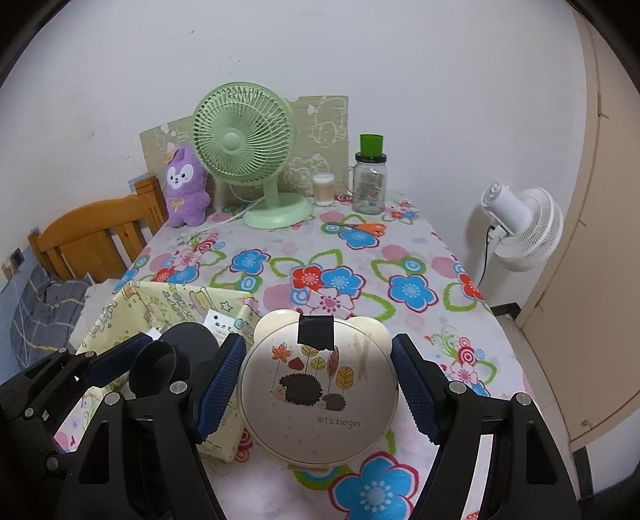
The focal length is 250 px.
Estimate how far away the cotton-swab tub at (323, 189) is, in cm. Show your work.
True span ≈ 8.7 cm
Edges: (323, 172), (323, 206)
Span in the image = 206 - 172 = 34 px
Depth = focal length · true span / span in the image = 250 · 8.7 / 34 = 64.0 cm
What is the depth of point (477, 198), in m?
0.687
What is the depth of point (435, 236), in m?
0.486
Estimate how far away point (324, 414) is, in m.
0.093
